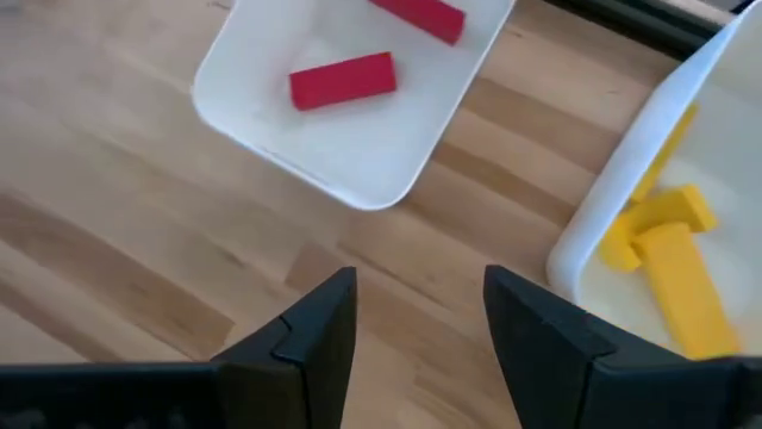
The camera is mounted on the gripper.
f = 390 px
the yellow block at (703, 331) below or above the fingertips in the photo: below
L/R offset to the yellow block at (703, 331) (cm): right by 19.1
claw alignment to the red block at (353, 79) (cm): left by 3.6, up by 5.1
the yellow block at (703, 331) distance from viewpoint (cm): 24.4
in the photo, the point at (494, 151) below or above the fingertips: above
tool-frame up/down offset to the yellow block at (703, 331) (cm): down by 10.0
